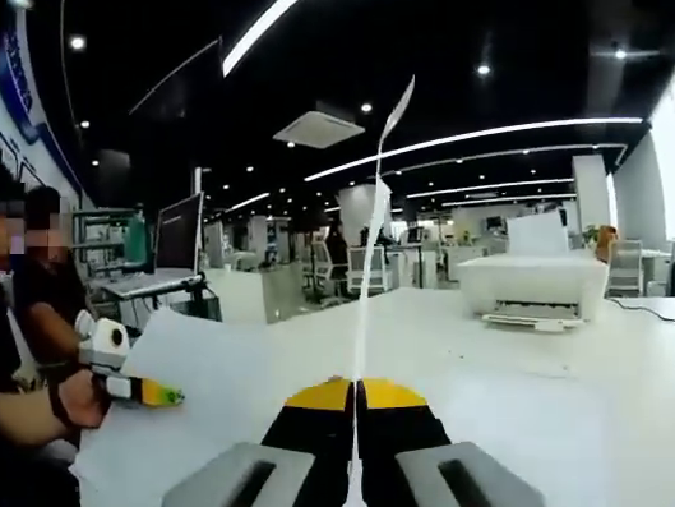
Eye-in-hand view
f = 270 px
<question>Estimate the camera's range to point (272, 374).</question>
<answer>It's roughly 0.426 m from the lens.</answer>
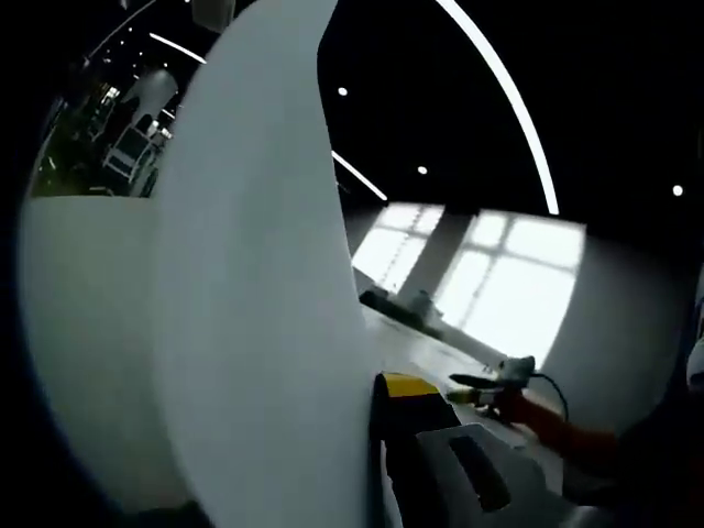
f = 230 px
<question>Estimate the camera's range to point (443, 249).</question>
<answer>It's roughly 3.405 m from the lens.</answer>
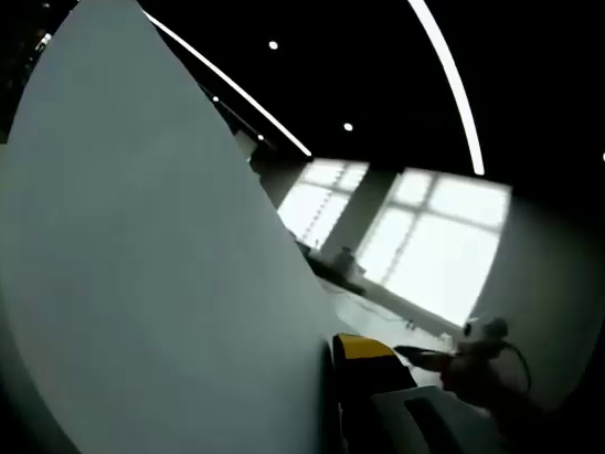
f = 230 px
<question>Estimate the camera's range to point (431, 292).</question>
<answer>It's roughly 2.132 m from the lens.</answer>
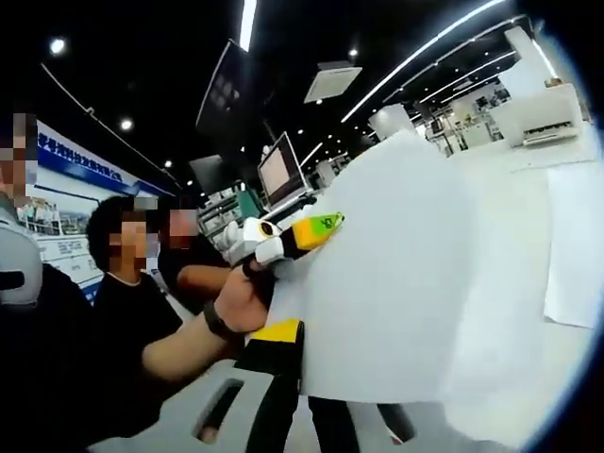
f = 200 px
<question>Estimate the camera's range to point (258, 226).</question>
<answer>It's roughly 0.269 m from the lens.</answer>
